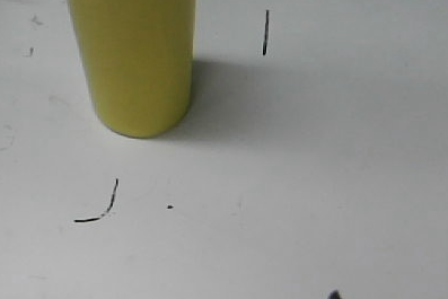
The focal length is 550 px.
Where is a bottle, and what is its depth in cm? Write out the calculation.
Pixel: (128, 34)
Endpoints: (78, 44), (193, 44)
Size in the image = 193 − 78 = 115 px
Actual size ≈ 5.9 cm
Depth = focal length × actual size / size in the image = 550 × 5.9 / 115 = 28.2 cm
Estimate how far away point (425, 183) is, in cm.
34.3
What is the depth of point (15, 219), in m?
0.325
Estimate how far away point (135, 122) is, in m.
0.332
